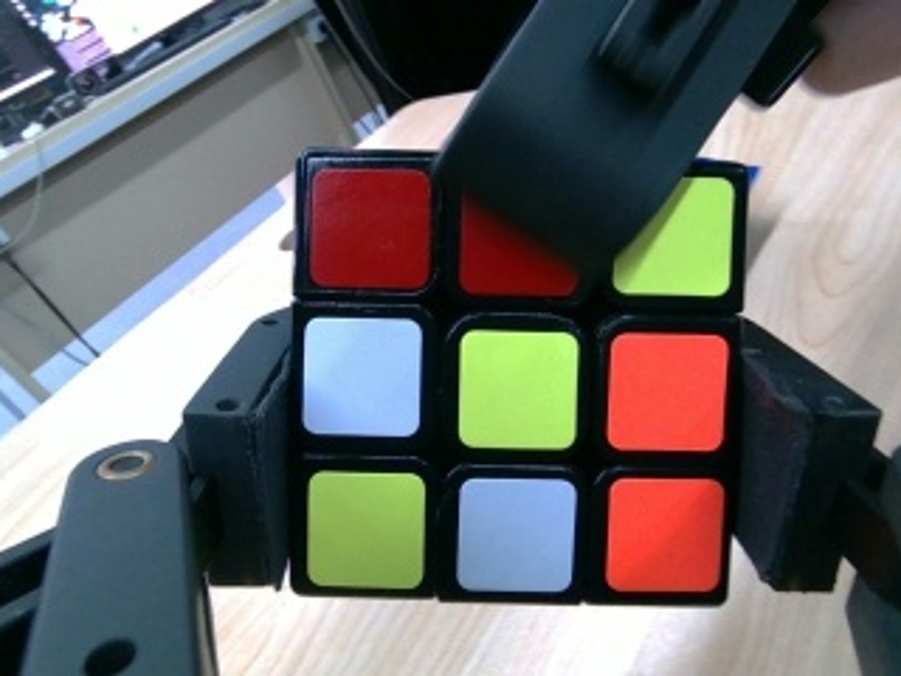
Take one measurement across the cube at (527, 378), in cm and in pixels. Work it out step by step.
True size ~ 6.1 cm
Edge pixels: (290, 372), (738, 385)
Apparent size = sqrt((738 - 290)**2 + (385 - 372)**2) = 448 px
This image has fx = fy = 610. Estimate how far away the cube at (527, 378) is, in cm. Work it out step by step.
Distance = focal length * true size / apparent size = 610 * 6.1 / 448 = 8.3 cm
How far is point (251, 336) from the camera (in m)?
0.093
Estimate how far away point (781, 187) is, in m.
0.307
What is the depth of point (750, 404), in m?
0.082
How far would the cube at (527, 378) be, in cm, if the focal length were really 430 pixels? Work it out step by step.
Distance = focal length * true size / apparent size = 430 * 6.1 / 448 = 5.9 cm
